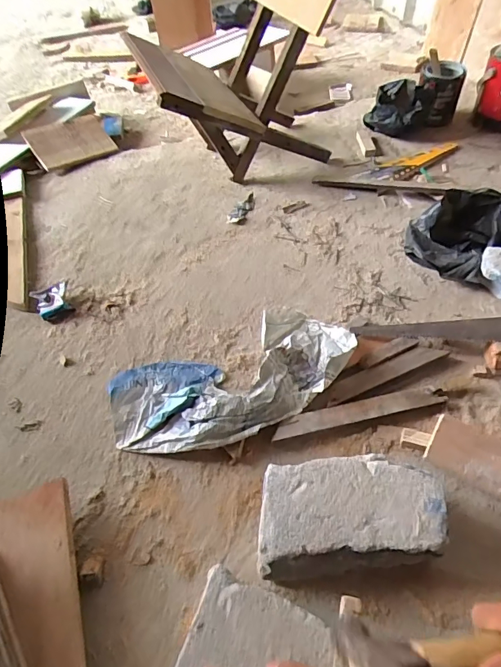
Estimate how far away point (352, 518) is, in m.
0.483
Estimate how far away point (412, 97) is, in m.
1.063
